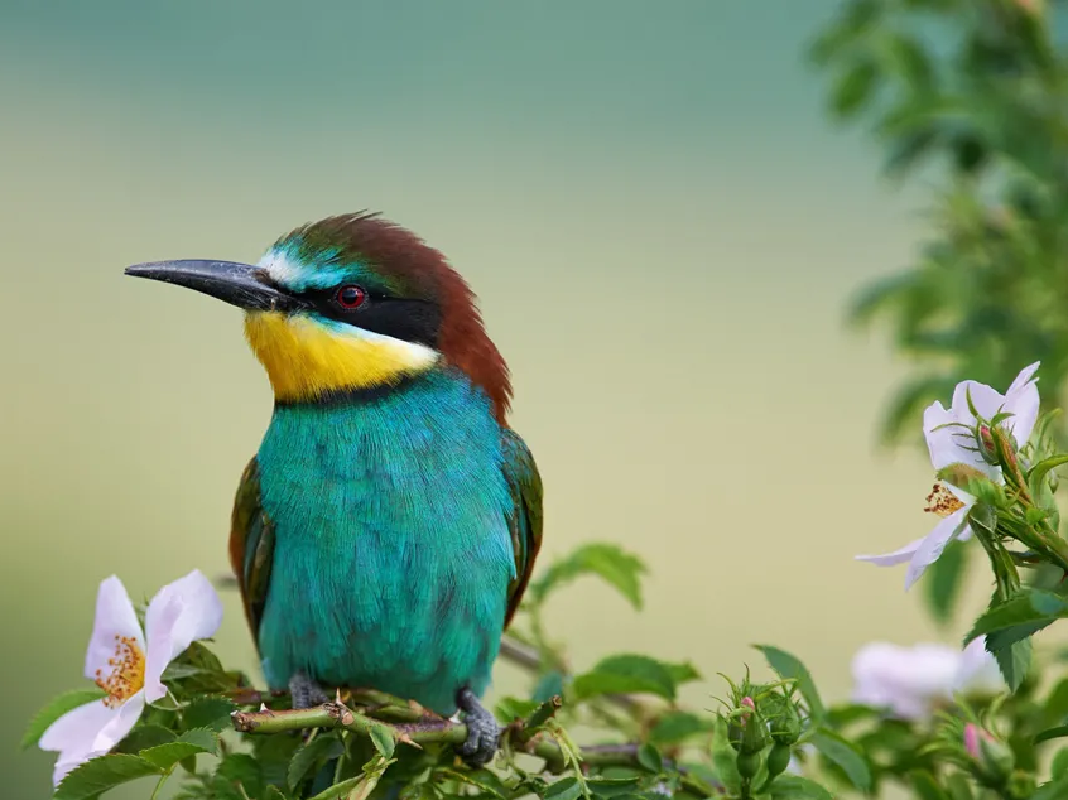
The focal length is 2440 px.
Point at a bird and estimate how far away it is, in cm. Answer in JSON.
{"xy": [374, 470], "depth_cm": 50.2}
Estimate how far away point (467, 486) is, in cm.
50.5
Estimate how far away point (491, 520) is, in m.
0.508
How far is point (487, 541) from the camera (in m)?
0.506
